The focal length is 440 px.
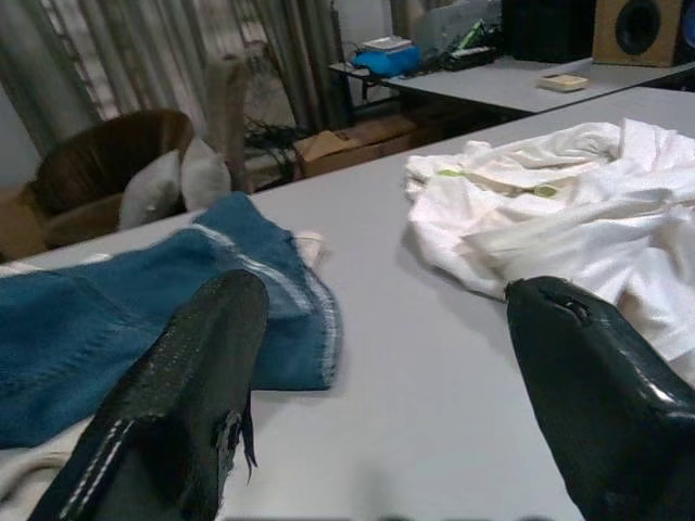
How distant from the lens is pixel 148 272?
0.38 meters

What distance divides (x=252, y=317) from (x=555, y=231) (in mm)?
289

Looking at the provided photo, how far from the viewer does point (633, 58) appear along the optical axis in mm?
950

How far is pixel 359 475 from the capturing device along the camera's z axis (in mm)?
260

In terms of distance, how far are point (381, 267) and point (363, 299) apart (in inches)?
2.20

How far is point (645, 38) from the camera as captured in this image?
3.004 ft

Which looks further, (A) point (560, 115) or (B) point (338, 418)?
(A) point (560, 115)

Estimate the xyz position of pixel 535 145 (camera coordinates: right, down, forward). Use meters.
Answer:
(0.244, -0.152, 0.579)

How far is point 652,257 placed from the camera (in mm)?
307

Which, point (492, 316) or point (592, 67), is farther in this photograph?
point (592, 67)

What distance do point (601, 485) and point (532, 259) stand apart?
0.28m

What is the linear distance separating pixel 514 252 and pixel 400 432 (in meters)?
0.16

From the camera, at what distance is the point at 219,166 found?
1318mm

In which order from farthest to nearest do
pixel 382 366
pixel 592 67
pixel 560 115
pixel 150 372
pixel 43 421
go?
pixel 592 67, pixel 560 115, pixel 382 366, pixel 43 421, pixel 150 372

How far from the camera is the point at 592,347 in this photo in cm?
7.0

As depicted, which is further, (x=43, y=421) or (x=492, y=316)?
(x=492, y=316)

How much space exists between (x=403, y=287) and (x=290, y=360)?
140 mm

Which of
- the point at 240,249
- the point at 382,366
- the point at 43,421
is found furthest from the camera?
the point at 240,249

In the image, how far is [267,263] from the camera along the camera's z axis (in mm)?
447

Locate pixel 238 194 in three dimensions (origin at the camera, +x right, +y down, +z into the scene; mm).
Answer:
(-149, -89, 591)

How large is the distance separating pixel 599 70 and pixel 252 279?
1.16 m

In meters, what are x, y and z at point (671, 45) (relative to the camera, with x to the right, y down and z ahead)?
(0.636, -0.430, 0.868)

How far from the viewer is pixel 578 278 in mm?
299
